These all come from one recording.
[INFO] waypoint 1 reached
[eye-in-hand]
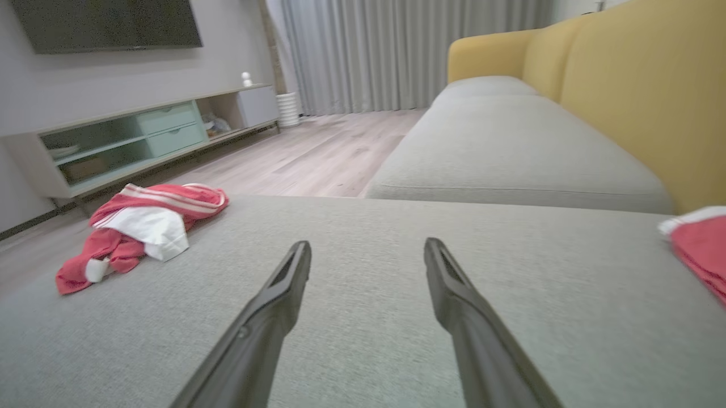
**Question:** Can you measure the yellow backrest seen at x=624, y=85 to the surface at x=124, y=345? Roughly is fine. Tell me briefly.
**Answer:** Somewhere around 109 centimeters.

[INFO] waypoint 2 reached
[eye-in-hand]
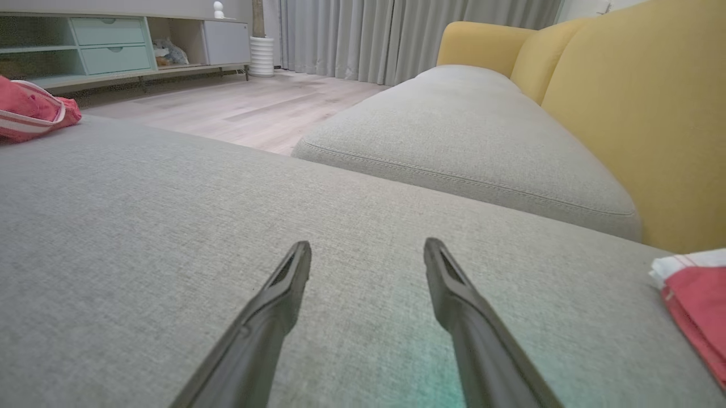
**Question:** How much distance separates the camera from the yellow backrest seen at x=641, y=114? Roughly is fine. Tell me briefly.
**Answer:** Approximately 48 centimeters.

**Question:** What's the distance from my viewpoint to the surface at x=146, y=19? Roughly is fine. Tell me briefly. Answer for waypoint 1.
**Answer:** Approximately 192 centimeters.

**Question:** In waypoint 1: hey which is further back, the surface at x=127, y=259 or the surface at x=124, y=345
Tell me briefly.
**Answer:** I think the surface at x=127, y=259.

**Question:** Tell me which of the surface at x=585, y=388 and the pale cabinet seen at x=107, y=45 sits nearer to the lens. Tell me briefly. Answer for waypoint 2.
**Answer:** The surface at x=585, y=388, it seems.

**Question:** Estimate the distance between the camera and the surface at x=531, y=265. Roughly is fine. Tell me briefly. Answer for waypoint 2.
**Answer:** Around 16 centimeters.

